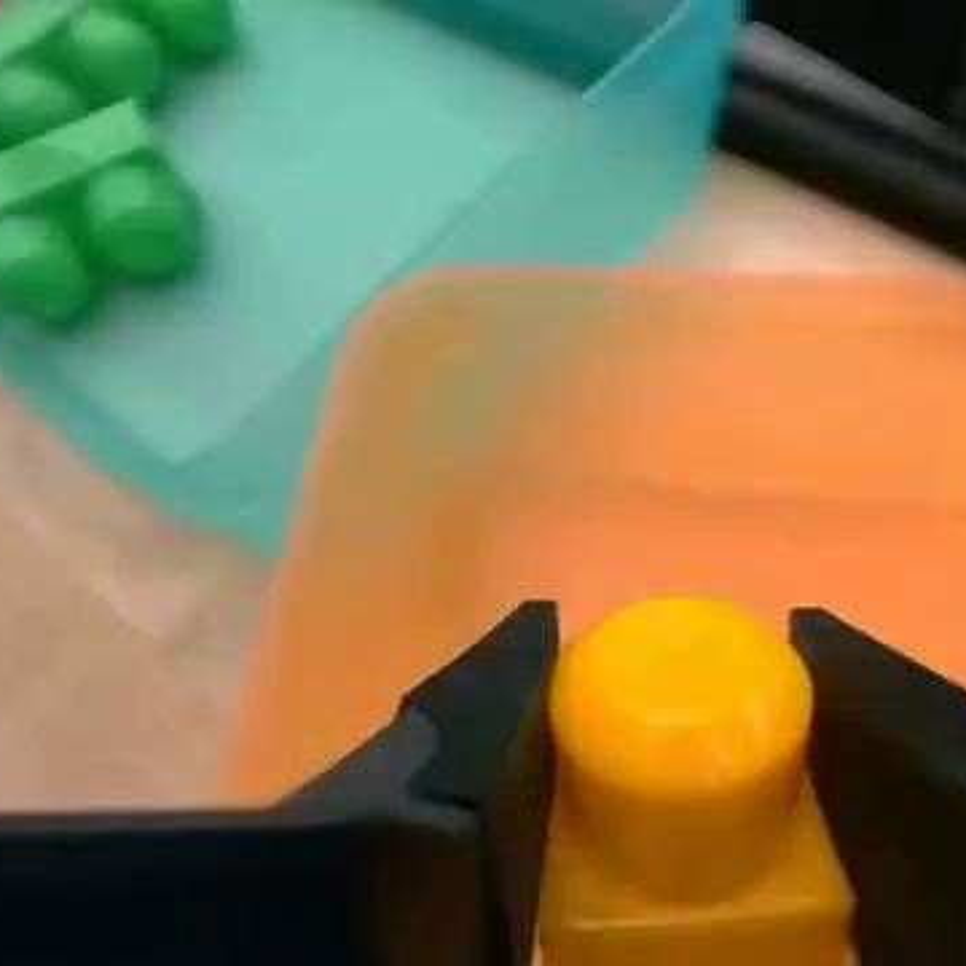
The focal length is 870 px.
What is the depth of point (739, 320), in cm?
16.1
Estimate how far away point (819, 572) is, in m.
0.20
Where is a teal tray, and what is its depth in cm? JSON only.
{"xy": [417, 135], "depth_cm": 27.5}
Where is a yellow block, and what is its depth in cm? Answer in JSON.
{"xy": [696, 881], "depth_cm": 7.9}
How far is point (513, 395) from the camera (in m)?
0.19
